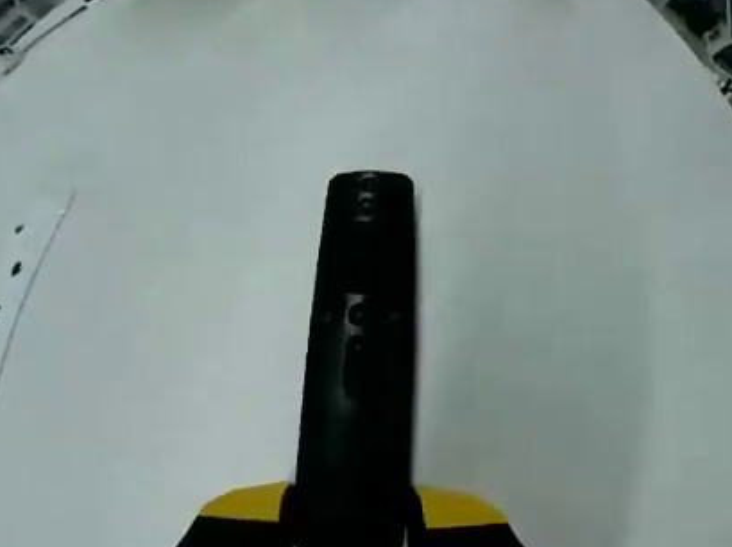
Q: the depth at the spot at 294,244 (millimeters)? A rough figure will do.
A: 166 millimeters
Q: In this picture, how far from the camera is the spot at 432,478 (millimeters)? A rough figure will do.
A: 124 millimeters
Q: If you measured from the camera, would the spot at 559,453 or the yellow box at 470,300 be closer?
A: I don't see any yellow box in this image.
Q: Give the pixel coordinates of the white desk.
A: 605,249
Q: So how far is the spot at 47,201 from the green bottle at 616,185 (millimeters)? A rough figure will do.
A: I can't see the green bottle here.
